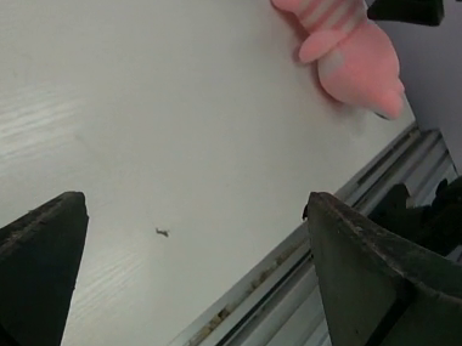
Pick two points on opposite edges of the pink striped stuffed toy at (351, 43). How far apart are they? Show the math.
Physical span: about 8.1 cm
Edge pixels: (317, 64), (379, 28)
Span in the image = sqrt((379 - 317)^2 + (64 - 28)^2) = 72 px
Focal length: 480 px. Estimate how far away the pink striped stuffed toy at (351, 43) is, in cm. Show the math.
Distance from the camera = focal length * physical span / span in the image = 480 * 8.1 / 72 = 54.0 cm
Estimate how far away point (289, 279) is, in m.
0.457
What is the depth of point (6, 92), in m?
0.303
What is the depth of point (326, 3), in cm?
51.2
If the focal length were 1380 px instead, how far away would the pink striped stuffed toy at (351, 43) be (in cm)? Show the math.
Distance from the camera = focal length * physical span / span in the image = 1380 * 8.1 / 72 = 155.2 cm
